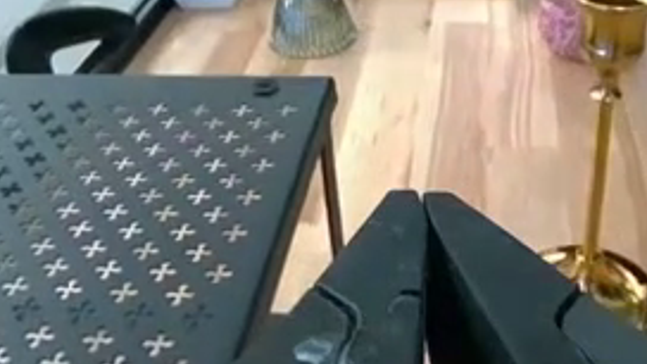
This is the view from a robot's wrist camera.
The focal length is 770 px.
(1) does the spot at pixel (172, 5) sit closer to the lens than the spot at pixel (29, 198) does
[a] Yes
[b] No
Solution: b
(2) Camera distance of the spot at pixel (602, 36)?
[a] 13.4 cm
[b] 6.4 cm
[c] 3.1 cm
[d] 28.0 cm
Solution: d
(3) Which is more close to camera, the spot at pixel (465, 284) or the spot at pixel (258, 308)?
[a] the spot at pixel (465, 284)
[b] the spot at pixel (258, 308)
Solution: a
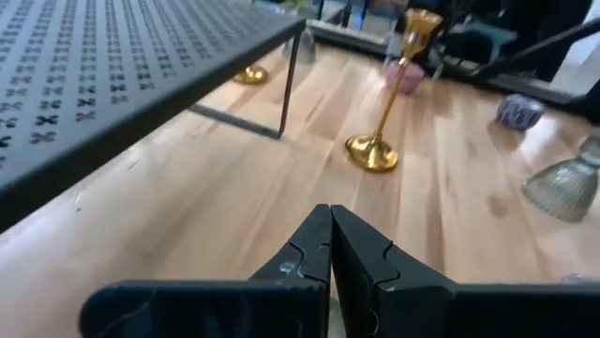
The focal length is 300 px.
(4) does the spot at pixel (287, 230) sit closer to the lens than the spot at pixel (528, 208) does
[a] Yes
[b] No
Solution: a
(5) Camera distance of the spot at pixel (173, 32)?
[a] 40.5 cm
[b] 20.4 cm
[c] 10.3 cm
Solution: b
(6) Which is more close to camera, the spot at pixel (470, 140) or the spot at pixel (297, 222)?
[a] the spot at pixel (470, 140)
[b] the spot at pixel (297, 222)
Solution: b
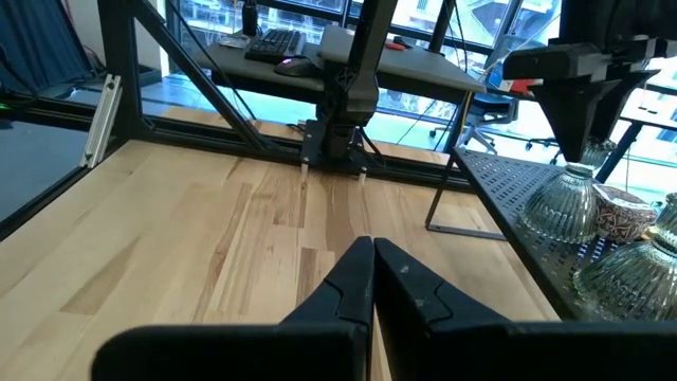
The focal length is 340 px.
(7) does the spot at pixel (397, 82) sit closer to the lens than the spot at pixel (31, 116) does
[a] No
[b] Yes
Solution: a
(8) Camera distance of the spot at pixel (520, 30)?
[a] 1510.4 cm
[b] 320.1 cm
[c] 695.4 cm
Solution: b
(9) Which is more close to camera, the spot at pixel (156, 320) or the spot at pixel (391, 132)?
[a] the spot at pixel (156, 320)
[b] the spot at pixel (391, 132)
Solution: a
